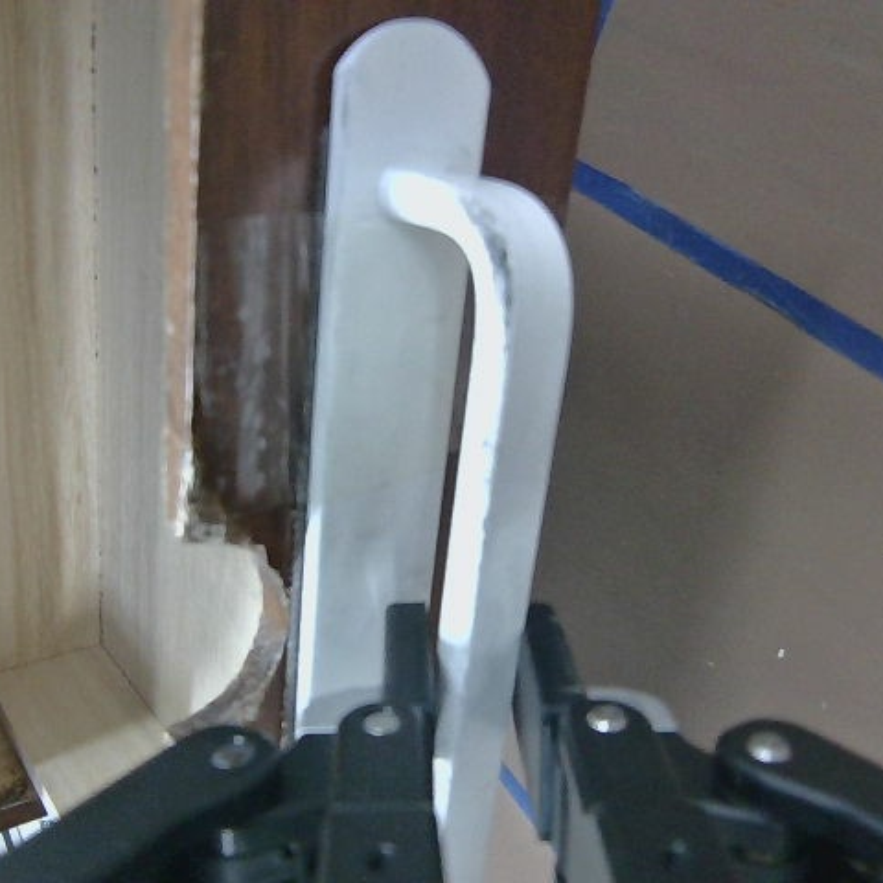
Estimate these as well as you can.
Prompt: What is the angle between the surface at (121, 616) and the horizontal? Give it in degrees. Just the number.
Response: 10

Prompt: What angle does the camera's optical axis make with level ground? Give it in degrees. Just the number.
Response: 40

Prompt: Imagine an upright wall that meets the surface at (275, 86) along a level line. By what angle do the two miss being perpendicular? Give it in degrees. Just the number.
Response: 80

